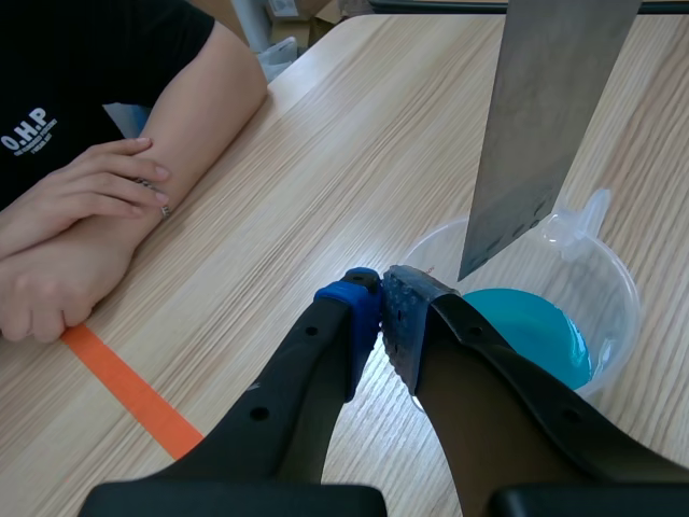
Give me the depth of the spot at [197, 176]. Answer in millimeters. 422 millimeters.
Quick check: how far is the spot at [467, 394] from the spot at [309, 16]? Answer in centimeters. 203.0 centimeters.
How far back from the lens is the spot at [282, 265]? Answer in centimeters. 32.9 centimeters.
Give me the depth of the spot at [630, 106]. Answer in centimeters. 33.5 centimeters.
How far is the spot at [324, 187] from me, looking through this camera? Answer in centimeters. 37.4 centimeters.
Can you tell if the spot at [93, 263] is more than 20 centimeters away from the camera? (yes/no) Yes.
